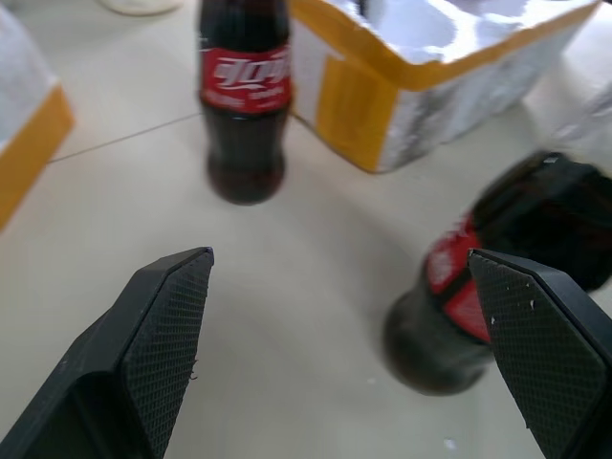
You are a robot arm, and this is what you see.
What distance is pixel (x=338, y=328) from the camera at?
21.1 cm
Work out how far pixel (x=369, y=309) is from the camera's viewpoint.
22.0 cm
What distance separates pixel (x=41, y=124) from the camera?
24.8 cm
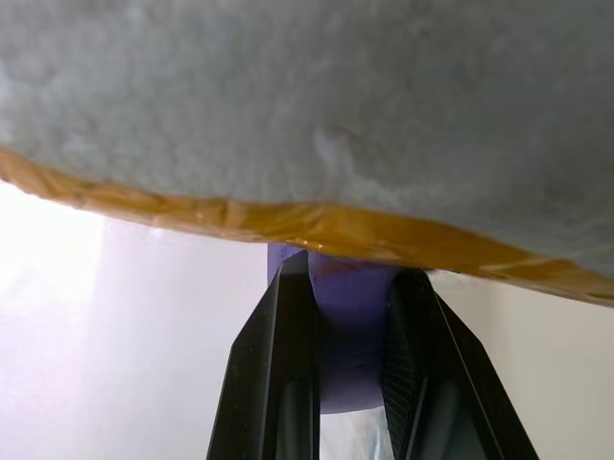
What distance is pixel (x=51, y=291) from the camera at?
37.9 cm
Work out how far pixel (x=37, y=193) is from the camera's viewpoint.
6.4 cm
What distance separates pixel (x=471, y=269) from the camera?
6.3 cm
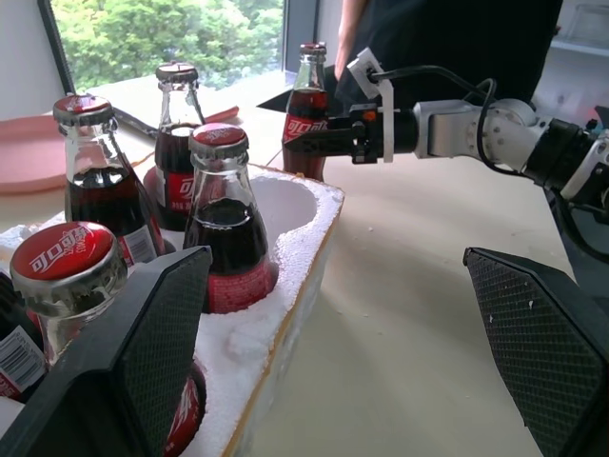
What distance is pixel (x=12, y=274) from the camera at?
10.1 cm
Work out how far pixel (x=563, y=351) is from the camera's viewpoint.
6.4 cm
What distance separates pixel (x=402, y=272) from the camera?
37.3 cm
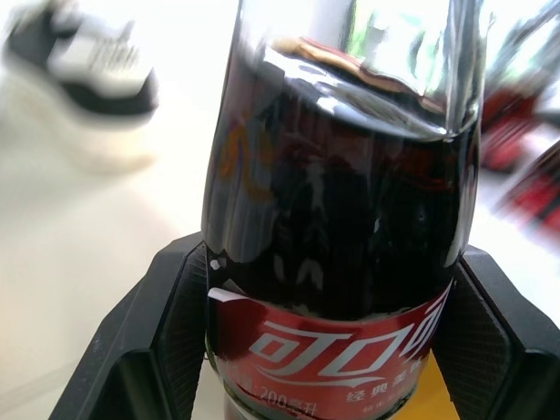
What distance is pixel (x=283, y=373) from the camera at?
6.5 cm
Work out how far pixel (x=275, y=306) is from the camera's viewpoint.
6.1 cm
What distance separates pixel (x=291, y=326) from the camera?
6.0 cm
